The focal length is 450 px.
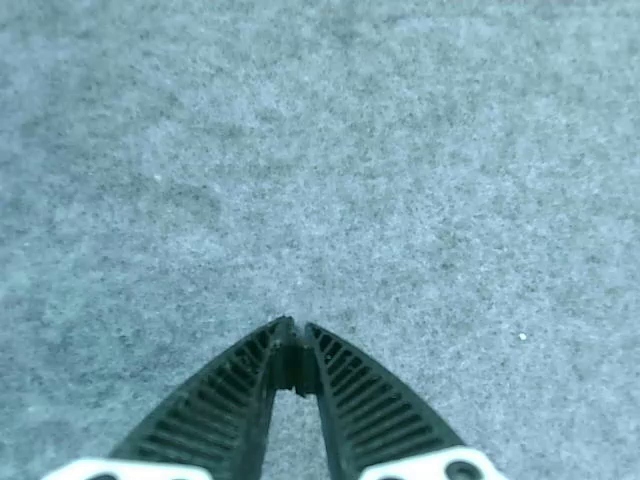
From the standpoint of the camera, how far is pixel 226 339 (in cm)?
13.8

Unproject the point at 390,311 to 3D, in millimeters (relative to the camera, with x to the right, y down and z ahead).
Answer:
(19, 23, 144)

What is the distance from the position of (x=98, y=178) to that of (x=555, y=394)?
6.34 inches

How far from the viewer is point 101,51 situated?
0.152 meters

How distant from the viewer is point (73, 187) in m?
0.143

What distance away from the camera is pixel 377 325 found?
0.143 m

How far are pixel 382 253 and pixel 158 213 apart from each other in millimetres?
73

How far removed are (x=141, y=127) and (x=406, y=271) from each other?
0.325 ft

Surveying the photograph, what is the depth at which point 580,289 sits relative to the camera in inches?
6.00

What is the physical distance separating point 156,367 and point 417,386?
0.261 feet

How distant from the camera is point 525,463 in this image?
0.139 metres

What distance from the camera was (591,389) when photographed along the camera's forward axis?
0.479ft

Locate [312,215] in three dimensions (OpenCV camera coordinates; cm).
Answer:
(-0.6, -0.8, 14.8)

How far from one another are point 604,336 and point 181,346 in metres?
0.136

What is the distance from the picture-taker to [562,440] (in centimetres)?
14.2

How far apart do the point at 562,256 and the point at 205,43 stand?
0.468 ft

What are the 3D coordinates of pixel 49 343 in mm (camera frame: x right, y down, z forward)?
(-83, 30, 133)

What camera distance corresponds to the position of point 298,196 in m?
0.149
